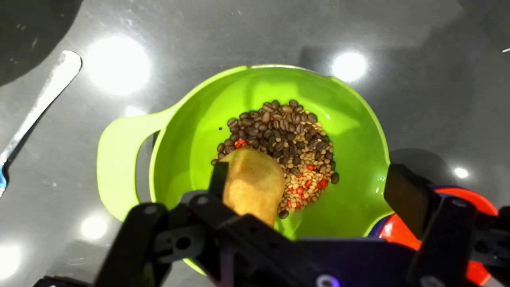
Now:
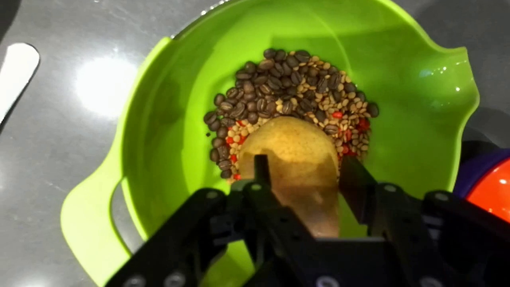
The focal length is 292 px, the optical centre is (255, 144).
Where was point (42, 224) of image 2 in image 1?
[63, 189]
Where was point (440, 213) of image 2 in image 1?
on the gripper
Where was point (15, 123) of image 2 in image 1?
[55, 110]
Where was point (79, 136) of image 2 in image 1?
[102, 127]
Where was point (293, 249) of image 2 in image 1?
on the gripper
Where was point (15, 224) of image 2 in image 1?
[42, 186]
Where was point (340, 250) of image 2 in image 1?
on the gripper
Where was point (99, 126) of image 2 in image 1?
hidden
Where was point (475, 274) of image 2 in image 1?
on the gripper
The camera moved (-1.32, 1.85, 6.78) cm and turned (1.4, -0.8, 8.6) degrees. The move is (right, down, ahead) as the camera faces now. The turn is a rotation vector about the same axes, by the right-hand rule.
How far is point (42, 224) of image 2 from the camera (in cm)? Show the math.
Same point in image 1: (63, 189)
Lens distortion: small
Without the rotation = (63, 189) rotated by (-1.4, 0.8, -8.6) degrees = (77, 224)
Parallax in x = 77 − 42 = 35 px
Pixels from centre = 77 − 255 = -178 px
Depth = (focal length × move right − pixels from centre × move ahead) ÷ parallax = (292 × (-1.32) − (-178) × 6.78) ÷ 35 = (-385.44 − (-1206.84)) ÷ 35 = 821.4 ÷ 35 = 23.5 cm
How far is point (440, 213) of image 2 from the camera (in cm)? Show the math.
Same point in image 1: it moves with the camera, so can't triangulate
Estimated depth ≈ 11.4 cm
